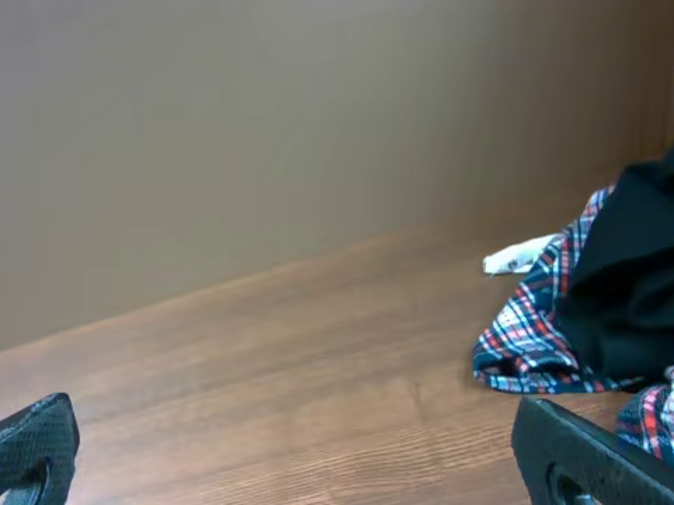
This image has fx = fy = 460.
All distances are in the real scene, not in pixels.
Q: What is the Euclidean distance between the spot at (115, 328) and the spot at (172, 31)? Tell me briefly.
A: Roughly 38.3 centimeters in a straight line.
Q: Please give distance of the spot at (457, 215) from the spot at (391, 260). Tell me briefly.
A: Close to 13.4 centimeters.
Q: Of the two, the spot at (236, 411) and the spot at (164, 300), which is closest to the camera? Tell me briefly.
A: The spot at (236, 411) is in front.
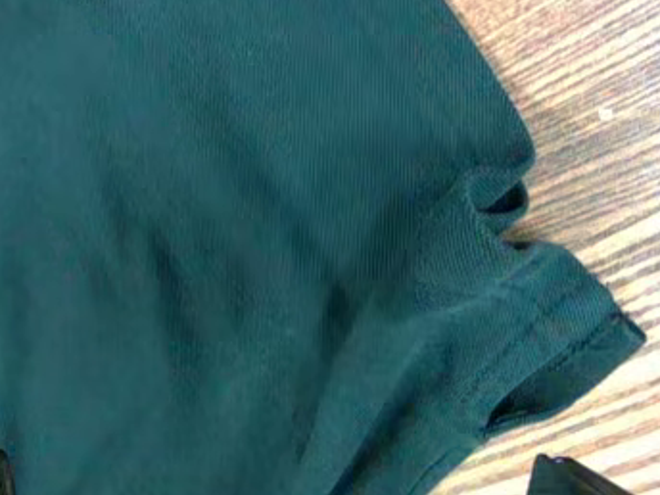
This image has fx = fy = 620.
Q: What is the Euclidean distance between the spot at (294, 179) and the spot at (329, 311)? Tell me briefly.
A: Roughly 3.9 centimeters in a straight line.
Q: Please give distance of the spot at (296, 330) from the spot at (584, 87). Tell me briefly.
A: Close to 9.8 centimeters.
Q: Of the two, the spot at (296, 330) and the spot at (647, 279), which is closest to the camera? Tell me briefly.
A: The spot at (647, 279) is in front.
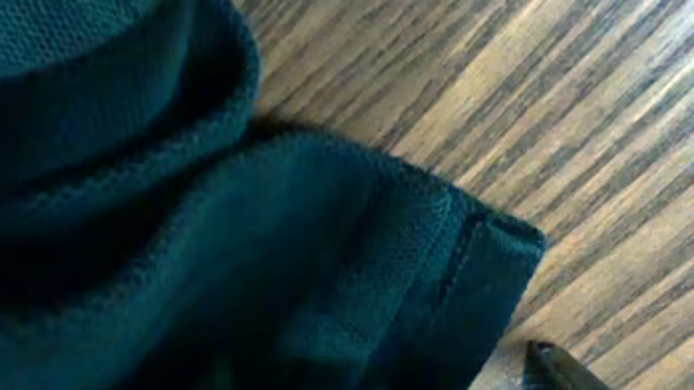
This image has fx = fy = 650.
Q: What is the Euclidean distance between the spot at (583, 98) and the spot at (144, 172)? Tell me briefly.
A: Roughly 5.1 centimeters in a straight line.
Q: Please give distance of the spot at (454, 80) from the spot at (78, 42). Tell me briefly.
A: Close to 4.3 centimeters.
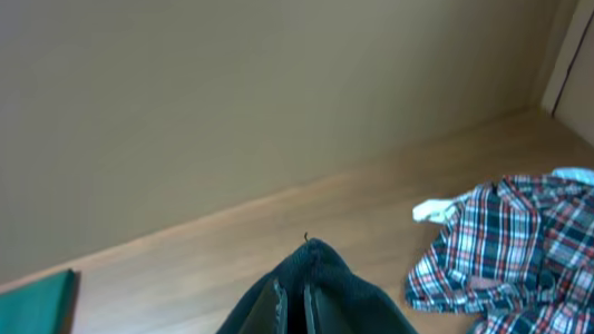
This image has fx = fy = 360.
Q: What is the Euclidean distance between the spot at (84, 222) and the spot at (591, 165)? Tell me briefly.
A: Roughly 99.9 centimeters in a straight line.
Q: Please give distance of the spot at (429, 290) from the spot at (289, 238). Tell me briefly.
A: Close to 27.6 centimeters.
